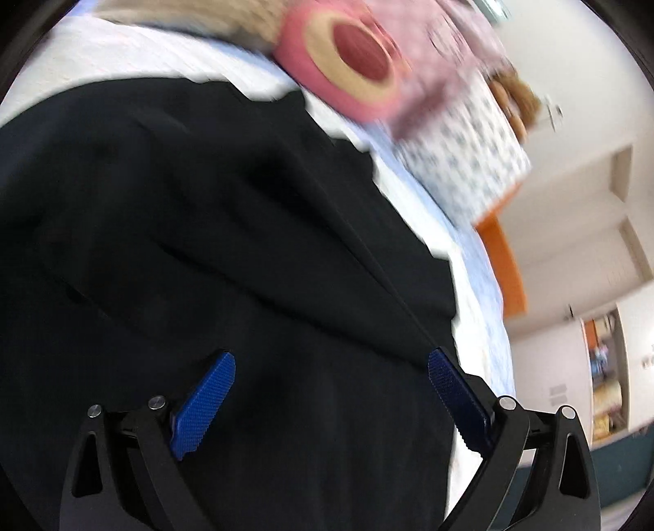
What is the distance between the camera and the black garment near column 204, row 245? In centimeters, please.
~14.1 cm
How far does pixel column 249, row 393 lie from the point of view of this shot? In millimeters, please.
~132 mm
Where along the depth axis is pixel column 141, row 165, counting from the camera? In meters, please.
~0.113 m
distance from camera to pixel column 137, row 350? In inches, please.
~3.9 in
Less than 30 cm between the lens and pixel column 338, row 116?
no
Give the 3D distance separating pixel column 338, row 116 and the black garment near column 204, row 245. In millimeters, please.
~442 mm
